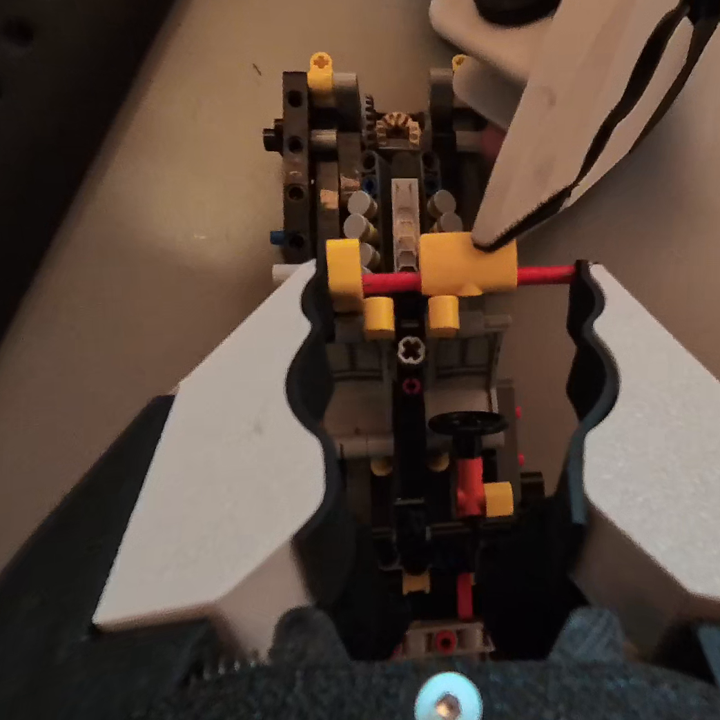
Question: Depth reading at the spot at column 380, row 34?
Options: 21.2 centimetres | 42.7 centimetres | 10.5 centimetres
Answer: 21.2 centimetres

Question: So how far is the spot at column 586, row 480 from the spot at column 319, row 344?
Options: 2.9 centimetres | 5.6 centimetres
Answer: 5.6 centimetres

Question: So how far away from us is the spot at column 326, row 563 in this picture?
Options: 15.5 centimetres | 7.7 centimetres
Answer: 7.7 centimetres

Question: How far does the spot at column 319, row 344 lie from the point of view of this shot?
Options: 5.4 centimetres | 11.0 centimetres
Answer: 11.0 centimetres

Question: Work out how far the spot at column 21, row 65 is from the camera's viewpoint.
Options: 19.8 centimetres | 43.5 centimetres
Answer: 19.8 centimetres

